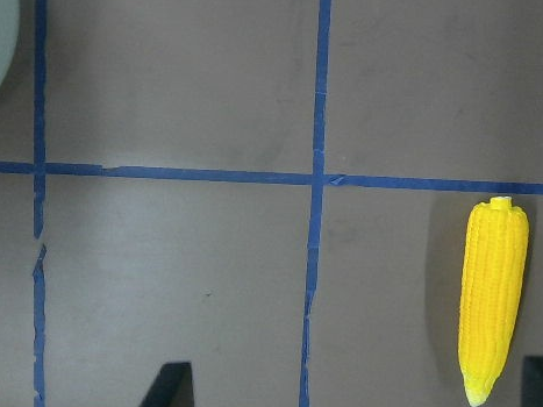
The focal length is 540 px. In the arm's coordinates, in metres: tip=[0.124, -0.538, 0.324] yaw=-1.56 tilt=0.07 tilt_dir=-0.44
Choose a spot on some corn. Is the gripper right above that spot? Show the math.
Corn: pixel (495, 245)
Going straight down, the gripper lands at: (319, 227)
Error right in the picture: about 0.144 m
Error up in the picture: about -0.013 m
Picture right, in the arm's axes = (cos(yaw), sin(yaw)) = (cos(-1.56), sin(-1.56)) = (0.011, -1.000)
Picture up, in the arm's axes = (-sin(yaw), cos(yaw)) = (1.000, 0.011)
Move = error right * picture right + error up * picture up = 0.144 * (0.011, -1.000) + (-0.013) * (1.000, 0.011) = (-0.011, -0.144) m
New position = tip + move = (0.124, -0.538) + (-0.011, -0.144) = (0.113, -0.682) m
Distance to move = sqrt((-0.011)^2 + (-0.144)^2) = 0.144 m
Lined up (within 0.02 m)? 0.144 >= 0.02, so no
